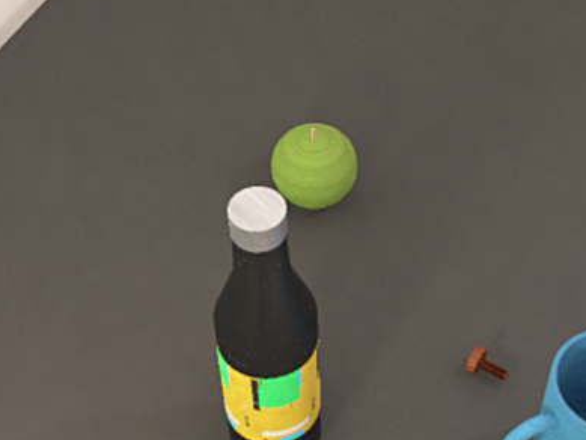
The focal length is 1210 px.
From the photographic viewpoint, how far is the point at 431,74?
1017 mm

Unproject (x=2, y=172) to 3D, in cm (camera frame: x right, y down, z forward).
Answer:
(-22.6, -3.7, 95.9)

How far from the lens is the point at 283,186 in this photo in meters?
0.897

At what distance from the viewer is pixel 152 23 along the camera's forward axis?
1.066 m

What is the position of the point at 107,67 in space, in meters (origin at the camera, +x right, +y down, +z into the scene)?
(-0.155, -0.128, 1.032)

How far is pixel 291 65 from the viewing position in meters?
1.028

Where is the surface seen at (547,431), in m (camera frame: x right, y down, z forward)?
(0.155, 0.129, 0.730)

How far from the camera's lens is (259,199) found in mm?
629

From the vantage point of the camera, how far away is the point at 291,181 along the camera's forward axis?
0.890m

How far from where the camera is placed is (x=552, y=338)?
844mm

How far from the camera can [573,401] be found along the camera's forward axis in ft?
2.580

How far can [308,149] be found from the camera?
886 millimetres
